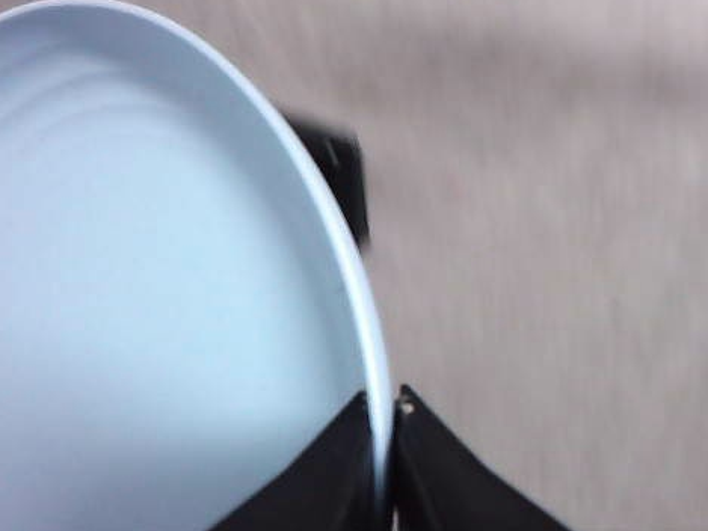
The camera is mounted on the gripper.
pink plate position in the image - Not in view.
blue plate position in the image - (120, 287)
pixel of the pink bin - No pink bin in this image.
